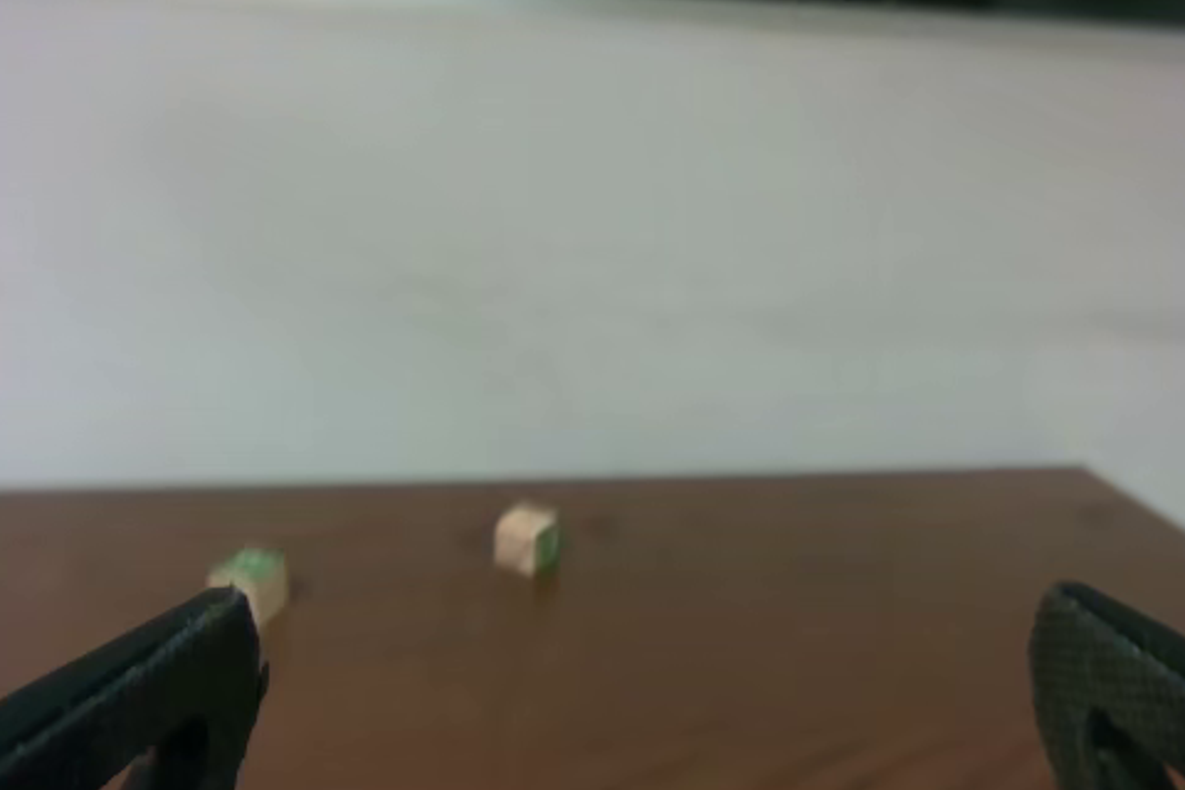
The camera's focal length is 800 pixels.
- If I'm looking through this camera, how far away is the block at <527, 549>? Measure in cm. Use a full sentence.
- From the viewpoint of this photo, the block at <527, 549> is 51.7 centimeters away.
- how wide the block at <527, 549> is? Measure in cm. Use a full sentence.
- The width across the block at <527, 549> works out to 4.2 centimeters.
